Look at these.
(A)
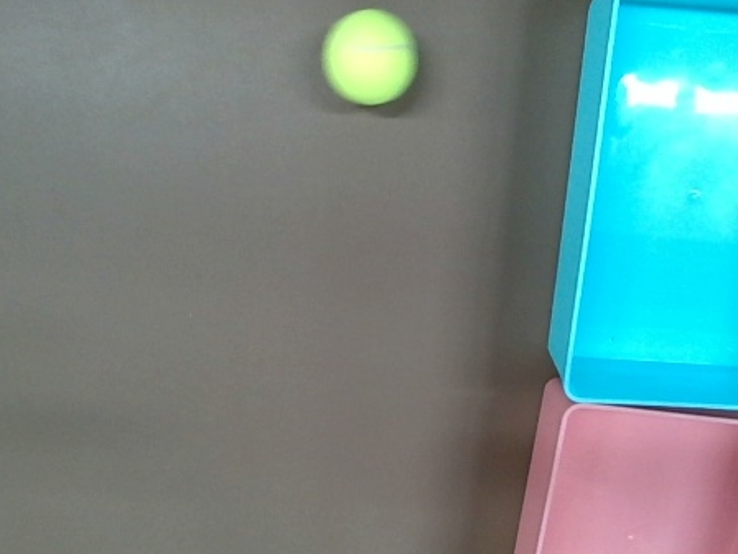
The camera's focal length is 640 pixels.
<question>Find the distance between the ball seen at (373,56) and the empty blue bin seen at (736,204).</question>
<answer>33.9 centimetres.</answer>
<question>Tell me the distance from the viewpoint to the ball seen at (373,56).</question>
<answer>47.7 centimetres.</answer>
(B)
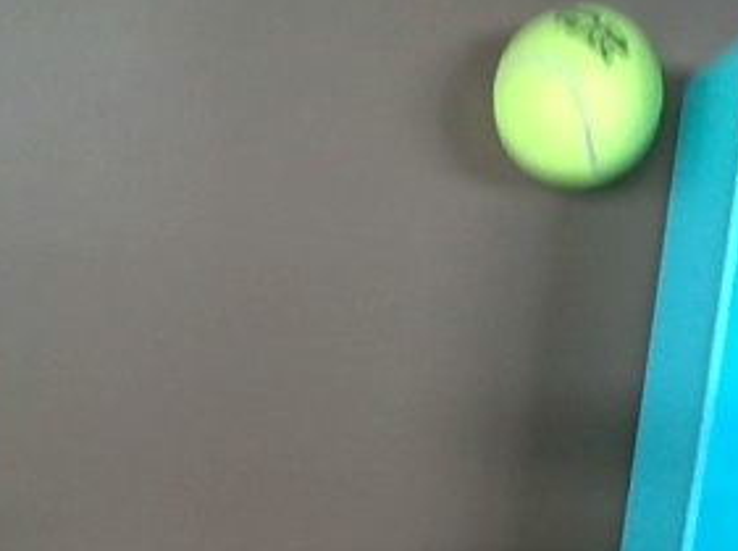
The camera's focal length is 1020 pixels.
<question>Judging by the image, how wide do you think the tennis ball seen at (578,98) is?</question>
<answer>6.8 centimetres.</answer>
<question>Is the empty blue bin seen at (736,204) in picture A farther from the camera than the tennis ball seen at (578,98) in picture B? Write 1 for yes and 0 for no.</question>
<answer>1</answer>
